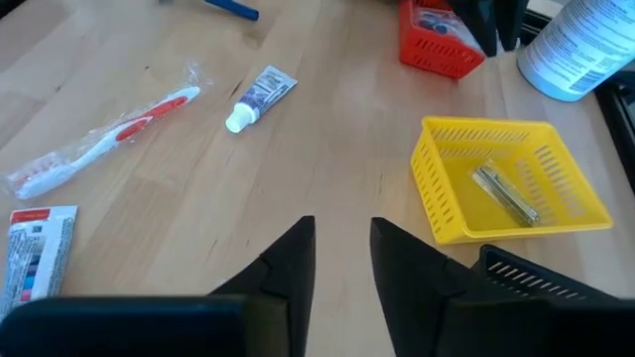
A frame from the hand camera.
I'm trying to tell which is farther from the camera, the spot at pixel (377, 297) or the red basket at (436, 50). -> red basket at (436, 50)
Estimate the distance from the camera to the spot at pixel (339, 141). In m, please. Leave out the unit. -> 0.325
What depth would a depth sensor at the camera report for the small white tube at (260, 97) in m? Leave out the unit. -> 0.308
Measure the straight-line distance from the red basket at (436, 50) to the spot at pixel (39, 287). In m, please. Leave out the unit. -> 0.421
